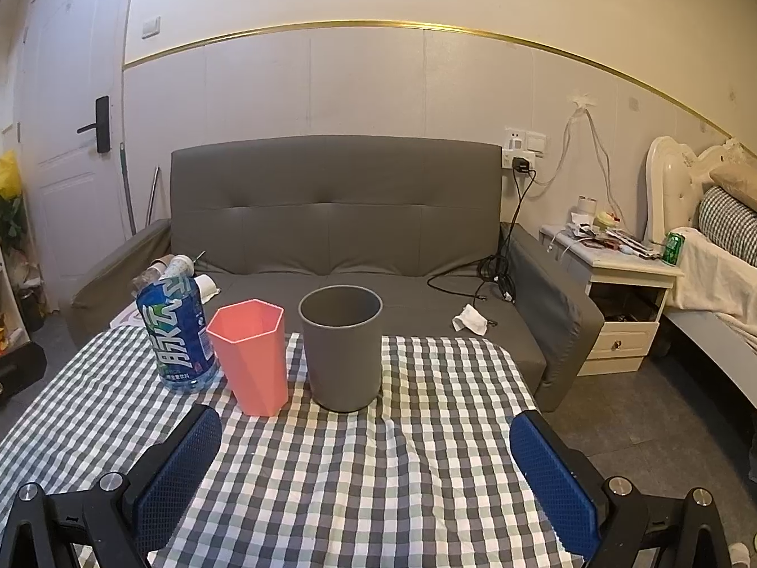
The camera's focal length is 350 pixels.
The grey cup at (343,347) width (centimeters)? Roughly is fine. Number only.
6
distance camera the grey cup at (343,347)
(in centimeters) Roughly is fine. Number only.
27
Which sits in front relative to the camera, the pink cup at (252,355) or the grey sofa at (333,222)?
pink cup
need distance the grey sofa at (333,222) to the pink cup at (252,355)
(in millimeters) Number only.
870
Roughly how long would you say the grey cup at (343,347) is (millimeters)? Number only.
118
